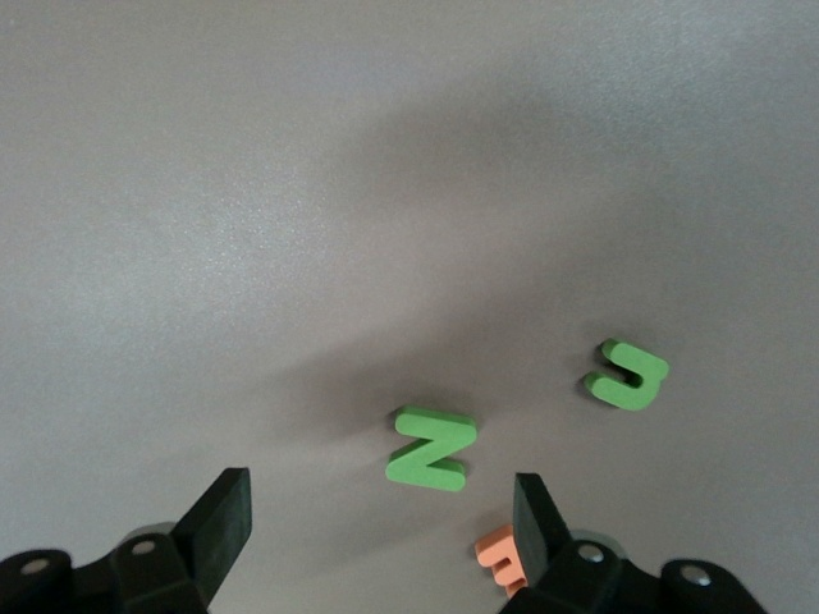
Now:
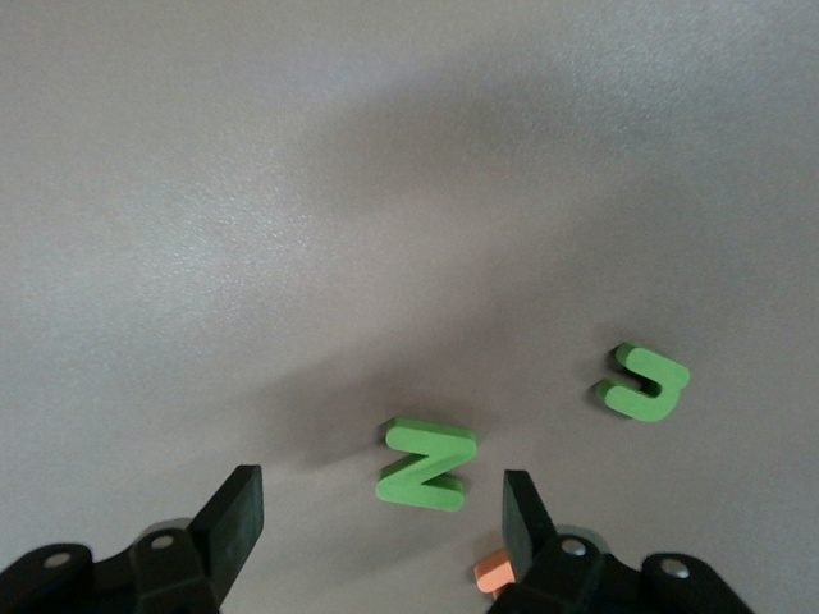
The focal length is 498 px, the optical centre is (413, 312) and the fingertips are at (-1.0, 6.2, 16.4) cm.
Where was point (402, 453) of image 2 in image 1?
[409, 438]
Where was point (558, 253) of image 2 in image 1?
[549, 259]
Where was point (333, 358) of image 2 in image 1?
[348, 352]
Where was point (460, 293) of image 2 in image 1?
[461, 294]
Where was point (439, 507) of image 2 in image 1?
[443, 487]
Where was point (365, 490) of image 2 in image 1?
[375, 471]
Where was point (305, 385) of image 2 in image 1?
[322, 377]
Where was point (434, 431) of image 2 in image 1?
[438, 418]
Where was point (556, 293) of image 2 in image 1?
[547, 294]
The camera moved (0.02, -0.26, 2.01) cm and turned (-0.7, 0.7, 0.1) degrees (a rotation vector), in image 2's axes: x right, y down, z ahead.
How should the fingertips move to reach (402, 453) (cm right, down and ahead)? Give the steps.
Match in image 1: (409, 438)
Lens distortion: small
With the camera's turn undone = (409, 438) rotated by (0.7, -0.7, -0.1) degrees = (403, 432)
Disparity in y = 432 - 453 = -21 px
Pixels from centre = 432 - 312 = 120 px
Depth = (focal length * move down - pixels from centre * move ahead) / disparity = (498 * (-0.26) - 120 * 2.01) / (-21) = (-129.48 - 241.2) / (-21) = -370.68 / (-21) = 17.7 cm
Right of the camera = (x - centre x) * depth / focal length = (402 - 413) * 17.7 / 498 = -0.4 cm
Down from the camera = (y - centre y) * depth / focal length = (453 - 312) * 17.7 / 498 = 5.0 cm
From the fingertips = (right, down, depth) - fingertips = (-0.4, 5.0, 17.7) - (-1.0, 6.2, 16.4) = (0.6, -1.2, 1.3) cm
Is that point where the fingertips would close? maybe
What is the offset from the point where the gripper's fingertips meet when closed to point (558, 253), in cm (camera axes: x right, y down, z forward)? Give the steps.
Match in image 1: (549, 259)
Lens distortion: small
With the camera's turn undone = (549, 259) rotated by (0.7, -0.7, -0.1) degrees = (543, 253)
Disparity in x = 543 - 558 = -15 px
Pixels from centre = 543 - 413 = 130 px
Depth = (focal length * move right - pixels from centre * move ahead) / disparity = (498 * 0.02 - 130 * 2.01) / (-15) = (9.96 - 261.3) / (-15) = -251.34 / (-15) = 16.8 cm
Right of the camera = (x - centre x) * depth / focal length = (558 - 413) * 16.8 / 498 = 4.9 cm
Down from the camera = (y - centre y) * depth / focal length = (253 - 312) * 16.8 / 498 = -2.0 cm
From the fingertips = (right, down, depth) - fingertips = (4.9, -2.0, 16.8) - (-1.0, 6.2, 16.4) = (5.9, -8.2, 0.4) cm
Is that point where the fingertips would close? no
